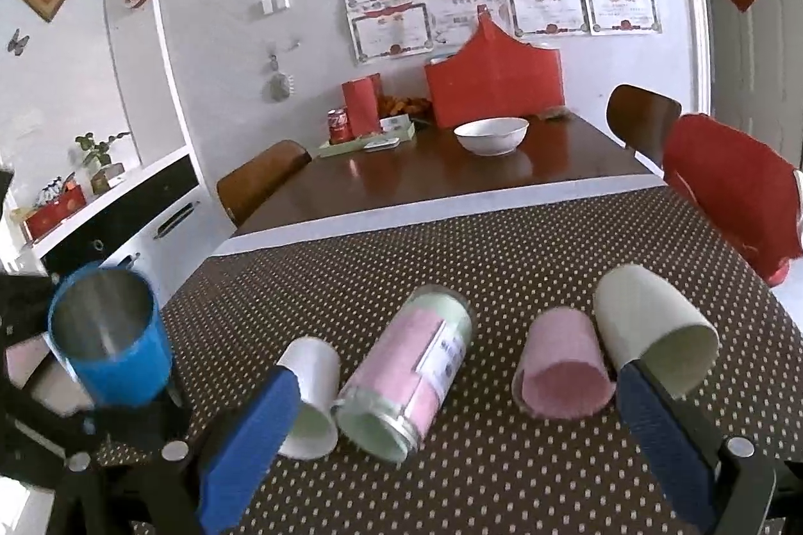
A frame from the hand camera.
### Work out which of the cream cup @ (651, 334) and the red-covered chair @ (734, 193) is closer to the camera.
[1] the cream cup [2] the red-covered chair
1

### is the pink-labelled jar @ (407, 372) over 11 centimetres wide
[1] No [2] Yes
1

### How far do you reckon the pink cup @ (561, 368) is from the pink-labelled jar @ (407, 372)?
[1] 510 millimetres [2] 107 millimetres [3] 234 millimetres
2

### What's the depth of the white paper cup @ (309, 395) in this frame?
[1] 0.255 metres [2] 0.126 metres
1

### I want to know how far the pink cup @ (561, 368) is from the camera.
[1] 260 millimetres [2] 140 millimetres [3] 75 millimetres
1

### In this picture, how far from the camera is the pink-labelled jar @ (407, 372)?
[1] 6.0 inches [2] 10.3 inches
2

